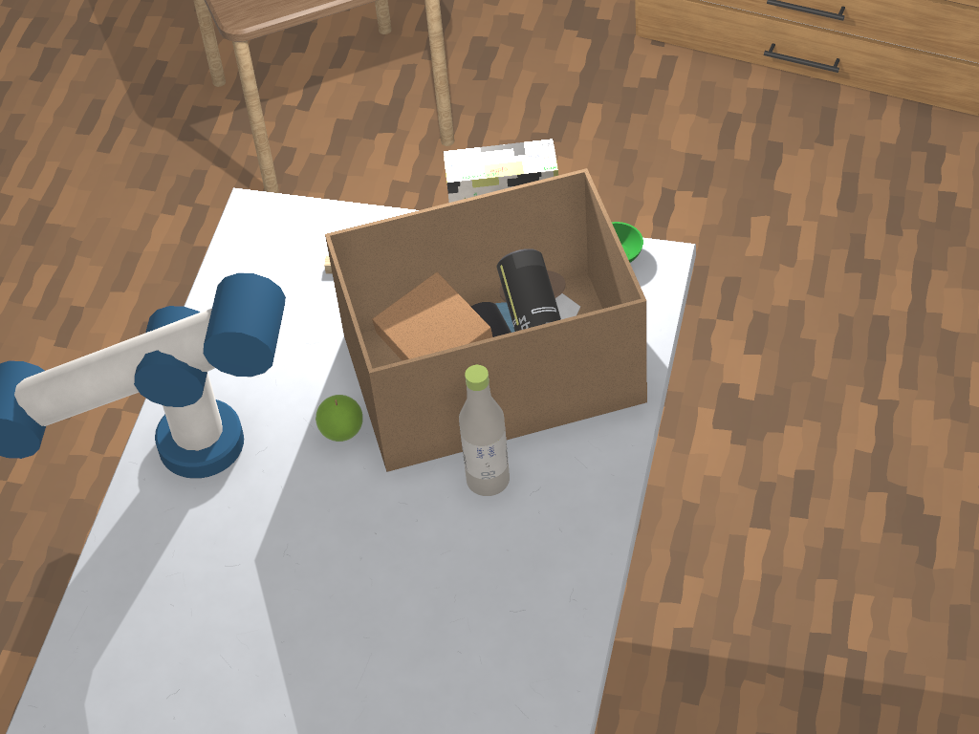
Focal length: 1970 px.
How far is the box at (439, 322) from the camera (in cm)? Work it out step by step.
Real size ≈ 12.1 cm
Edge pixels: (395, 354), (466, 303)
Apparent size = √((466 − 395)² + (354 − 303)²) = 87 px
Depth = focal length × real size / apparent size = 1970 × 12.1 / 87 = 274.0 cm
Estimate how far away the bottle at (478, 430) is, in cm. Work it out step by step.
Real size ≈ 5.8 cm
Edge pixels: (460, 432), (504, 428)
Apparent size = √((504 − 460)² + (432 − 428)²) = 44 px
Depth = focal length × real size / apparent size = 1970 × 5.8 / 44 = 259.7 cm
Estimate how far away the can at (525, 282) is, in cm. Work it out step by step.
Real size ≈ 11.2 cm
Edge pixels: (516, 250), (537, 325)
Apparent size = √((537 − 516)² + (325 − 250)²) = 78 px
Depth = focal length × real size / apparent size = 1970 × 11.2 / 78 = 282.9 cm
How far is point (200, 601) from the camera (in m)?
2.61
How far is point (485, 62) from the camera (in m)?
4.21
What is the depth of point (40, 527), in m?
3.52
